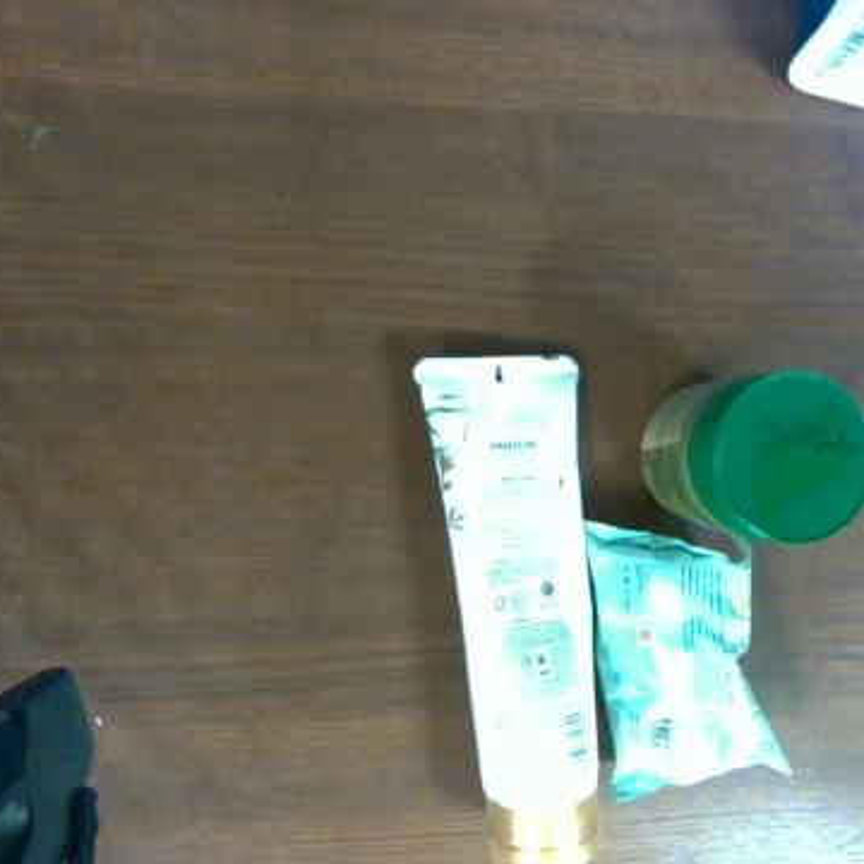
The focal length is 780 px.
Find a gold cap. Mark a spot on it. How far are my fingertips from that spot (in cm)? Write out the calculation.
Where the fingertips would meet: pixel (476, 709), depth ~ 9.5 cm
Gold cap: pixel (560, 826), depth ~ 31.4 cm
Ahead = object depth - fingertip depth = 31.4 - 9.5 = 21.9 cm
Right of the fingertips ~ 3.2 cm
Down from the fingertips ~ 12.6 cm
Straight-line distance = sqrt(ahead**2 + right**2 + down**2) = sqrt(21.9**2 + 3.2**2 + 12.6**2) = 25.5 cm
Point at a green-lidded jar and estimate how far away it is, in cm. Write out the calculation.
Pixel: (757, 442)
Edge pixels: (758, 378), (758, 538)
Apparent span = 538 - 378 = 160 px
Real span ~ 6.0 cm
Depth = focal length * real span / apparent span = 780 * 6.0 / 160 = 29.2 cm
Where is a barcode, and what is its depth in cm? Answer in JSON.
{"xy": [574, 716], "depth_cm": 32.3}
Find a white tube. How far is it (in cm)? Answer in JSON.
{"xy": [500, 399], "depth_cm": 34.0}
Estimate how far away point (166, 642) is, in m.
0.34
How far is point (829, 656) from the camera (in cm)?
38.1
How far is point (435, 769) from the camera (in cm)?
35.5
